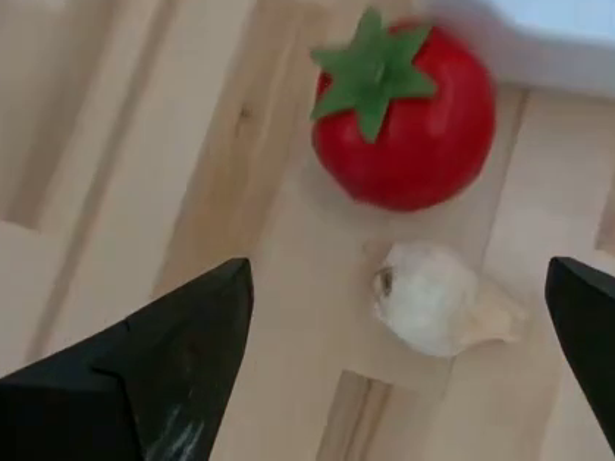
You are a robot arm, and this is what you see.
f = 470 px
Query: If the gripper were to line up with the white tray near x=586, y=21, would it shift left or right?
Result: right
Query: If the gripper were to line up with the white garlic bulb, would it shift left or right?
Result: right
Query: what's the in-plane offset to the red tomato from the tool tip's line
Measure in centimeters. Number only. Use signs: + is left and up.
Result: [-0.4, +2.9]
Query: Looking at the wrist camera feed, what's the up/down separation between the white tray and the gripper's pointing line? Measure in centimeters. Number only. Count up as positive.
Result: +5.6
